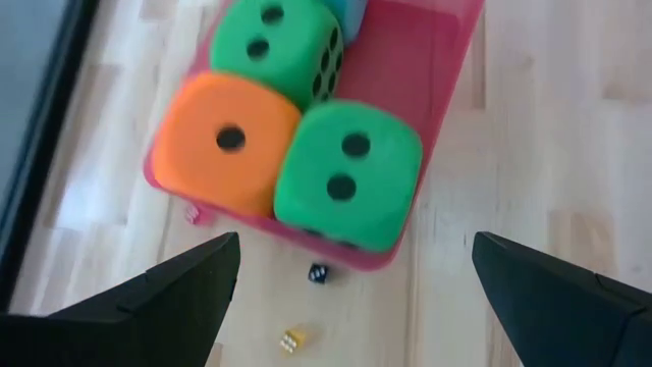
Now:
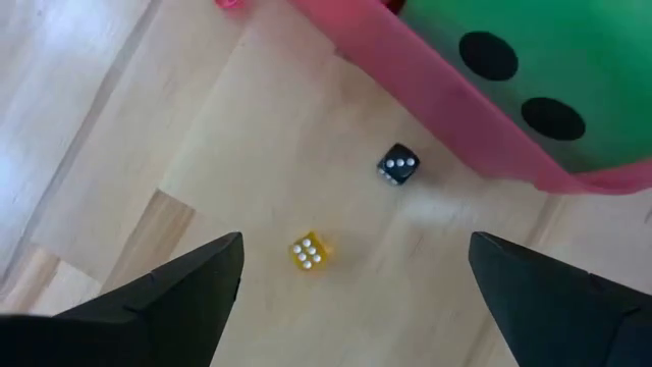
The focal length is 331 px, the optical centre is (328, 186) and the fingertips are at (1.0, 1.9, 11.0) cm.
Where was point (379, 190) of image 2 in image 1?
[314, 291]
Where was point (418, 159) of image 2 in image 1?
[325, 268]
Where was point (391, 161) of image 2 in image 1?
[313, 274]
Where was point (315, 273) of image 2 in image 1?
[297, 353]
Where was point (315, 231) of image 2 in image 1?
[289, 328]
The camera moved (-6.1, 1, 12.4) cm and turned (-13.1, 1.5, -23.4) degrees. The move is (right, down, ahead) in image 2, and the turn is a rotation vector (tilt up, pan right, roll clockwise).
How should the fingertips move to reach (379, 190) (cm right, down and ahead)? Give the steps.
Match in image 1: (314, 291)
Lens distortion: small
Corrected for the turn = (314, 291) rotated by (13.1, -1.5, 23.4) degrees = (282, 199)
Parallax in x = 282 - 379 = -97 px
Pixels from centre = 282 - 328 = -46 px
Depth = (focal length · move right - pixels from centre · move ahead) / parallax = (331 · (-6.1) - (-46) · 12.4) / (-97) = (-2019.1 - (-570.4)) / (-97) = -1448.7 / (-97) = 14.9 cm
Right of the camera = (x - centre x) · depth / focal length = (379 - 328) · 14.9 / 331 = 2.3 cm
Down from the camera = (y - centre y) · depth / focal length = (190 - 186) · 14.9 / 331 = 0.2 cm
From the fingertips = (right, down, depth) - fingertips = (2.3, 0.2, 14.9) - (1.0, 1.9, 11.0) = (1.3, -1.7, 3.9) cm
Would closing now pinch that exact spot? no
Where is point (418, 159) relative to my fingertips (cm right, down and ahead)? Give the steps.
Match in image 1: (325, 268)
Lens distortion: small
Corrected for the turn = (325, 268) rotated by (13.1, -1.5, 23.4) degrees = (300, 183)
Parallax in x = 300 - 418 = -118 px
Pixels from centre = 300 - 328 = -28 px
Depth = (focal length · move right - pixels from centre · move ahead) / parallax = (331 · (-6.1) - (-28) · 12.4) / (-118) = (-2019.1 - (-347.2)) / (-118) = -1671.9 / (-118) = 14.2 cm
Right of the camera = (x - centre x) · depth / focal length = (418 - 328) · 14.2 / 331 = 3.9 cm
Down from the camera = (y - centre y) · depth / focal length = (159 - 186) · 14.2 / 331 = -1.2 cm
From the fingertips = (right, down, depth) - fingertips = (3.9, -1.2, 14.2) - (1.0, 1.9, 11.0) = (2.9, -3.1, 3.2) cm
Would closing now pinch that exact spot? no
